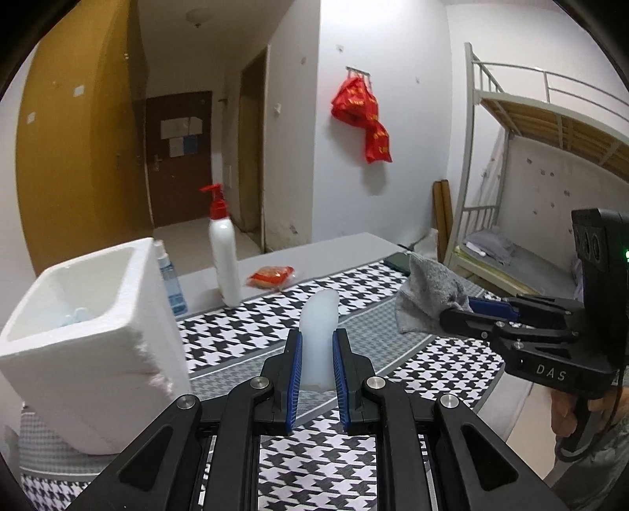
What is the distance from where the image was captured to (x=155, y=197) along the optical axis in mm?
2925

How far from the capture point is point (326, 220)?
5.099 feet

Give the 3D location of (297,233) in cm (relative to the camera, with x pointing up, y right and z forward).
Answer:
(28.5, -13.2, 171.2)

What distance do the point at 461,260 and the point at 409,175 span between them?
88.8 centimetres

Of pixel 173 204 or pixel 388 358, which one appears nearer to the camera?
pixel 388 358

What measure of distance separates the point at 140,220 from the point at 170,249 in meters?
0.520

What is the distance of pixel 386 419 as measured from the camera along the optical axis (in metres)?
0.062

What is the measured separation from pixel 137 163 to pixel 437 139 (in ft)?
10.718

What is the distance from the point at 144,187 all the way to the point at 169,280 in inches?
131.20

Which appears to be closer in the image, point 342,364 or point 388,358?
point 342,364

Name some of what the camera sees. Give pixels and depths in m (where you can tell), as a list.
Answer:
- bunk bed [528, 122]
- small blue spray bottle [167, 275]: 0.334 m
- red packet [271, 275]: 0.447 m
- white pump bottle [223, 256]: 0.345 m
- white foam box [82, 334]

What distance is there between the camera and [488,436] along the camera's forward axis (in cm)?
4.5

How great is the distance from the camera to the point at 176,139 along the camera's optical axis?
272.3cm

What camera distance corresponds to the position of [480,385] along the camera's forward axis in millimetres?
247

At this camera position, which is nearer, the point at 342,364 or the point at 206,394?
the point at 342,364

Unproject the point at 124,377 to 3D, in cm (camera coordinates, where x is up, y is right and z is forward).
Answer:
(-7.3, -13.4, 11.8)

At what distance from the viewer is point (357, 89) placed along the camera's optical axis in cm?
113.8

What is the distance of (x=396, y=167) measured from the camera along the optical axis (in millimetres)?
1683
